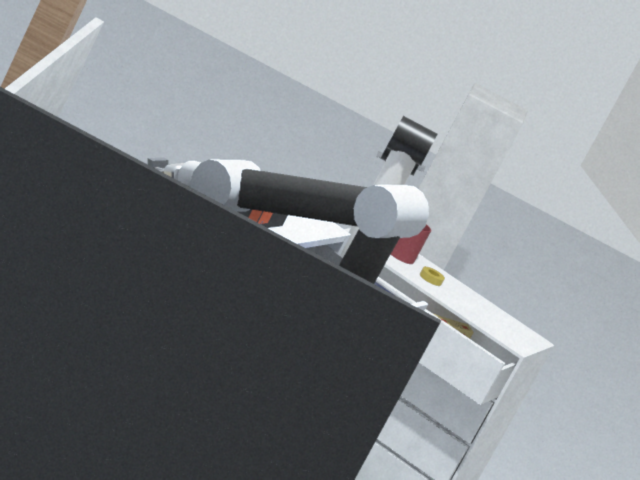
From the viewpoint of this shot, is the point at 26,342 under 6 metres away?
Yes
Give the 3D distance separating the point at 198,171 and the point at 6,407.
0.57 metres or so.
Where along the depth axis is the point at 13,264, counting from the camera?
It's roughly 4.71 metres from the lens.
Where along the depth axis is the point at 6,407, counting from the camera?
That's 4.79 metres.
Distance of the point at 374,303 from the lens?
Around 4.61 metres.
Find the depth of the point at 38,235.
The camera is 4.68 metres from the point at 38,235.
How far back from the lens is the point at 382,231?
The camera is 4.65 metres from the point at 382,231.
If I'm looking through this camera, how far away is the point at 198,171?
4.78 metres from the camera.
